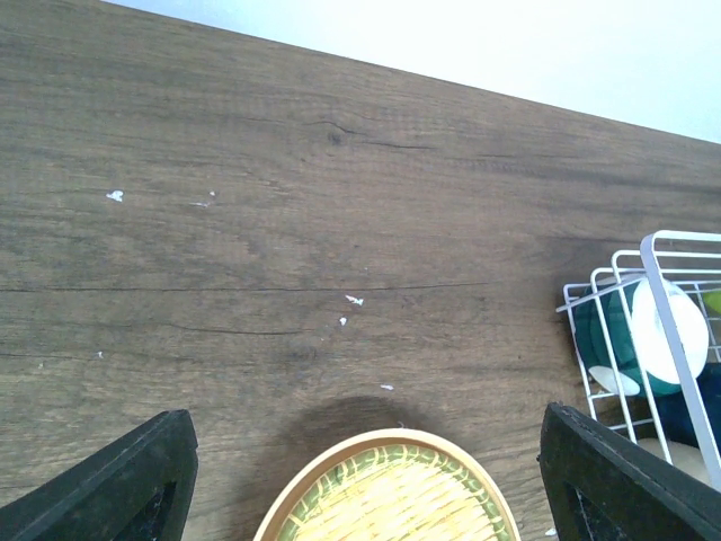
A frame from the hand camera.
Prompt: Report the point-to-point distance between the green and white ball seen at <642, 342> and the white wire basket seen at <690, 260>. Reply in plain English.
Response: The distance separating the green and white ball seen at <642, 342> and the white wire basket seen at <690, 260> is roughly 25.9 centimeters.

